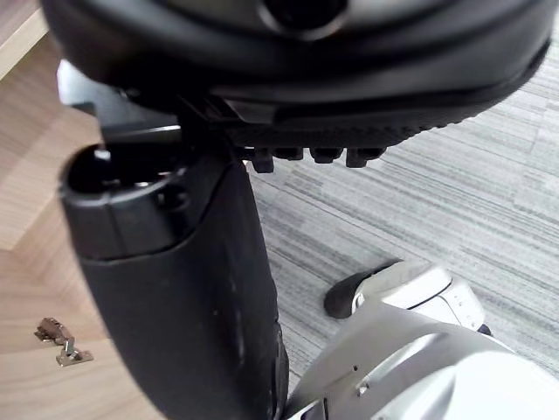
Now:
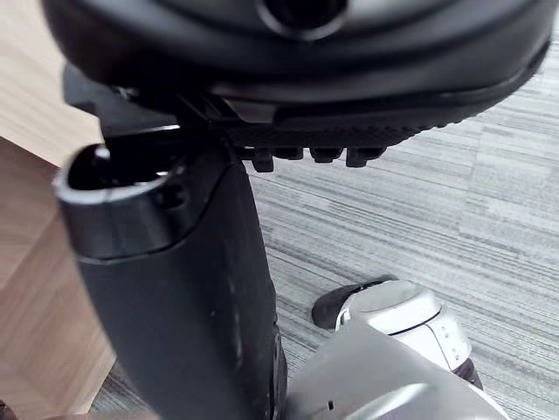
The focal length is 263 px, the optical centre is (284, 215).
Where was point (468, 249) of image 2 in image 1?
[521, 221]
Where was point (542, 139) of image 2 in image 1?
out of view
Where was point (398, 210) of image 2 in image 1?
[454, 177]
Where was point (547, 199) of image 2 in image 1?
out of view
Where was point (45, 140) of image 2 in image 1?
hidden
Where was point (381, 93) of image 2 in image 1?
on the gripper
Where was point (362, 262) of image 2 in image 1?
[413, 223]
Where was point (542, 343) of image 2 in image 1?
out of view
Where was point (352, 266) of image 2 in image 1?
[403, 226]
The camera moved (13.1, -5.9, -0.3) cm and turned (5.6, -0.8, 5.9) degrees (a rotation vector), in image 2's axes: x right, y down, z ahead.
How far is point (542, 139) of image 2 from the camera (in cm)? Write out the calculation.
Match in image 1: out of view, so can't triangulate
Depth by eye ≈ 62.1 cm
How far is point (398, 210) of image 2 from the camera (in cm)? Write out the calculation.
Match in image 1: (454, 177)
Lens distortion: small
With the camera's turn undone = (454, 177) rotated by (-5.6, 0.8, -5.9) degrees = (454, 185)
Shift in x = 454 - 398 = 56 px
Pixels from centre = 454 - 284 = 170 px
Depth = (focal length × move right - pixels from centre × move ahead) / shift = (263 × 13.1 - 170 × (-0.3)) / 56 = (3445.3 - (-51)) / 56 = 3496.3 / 56 = 62.4 cm
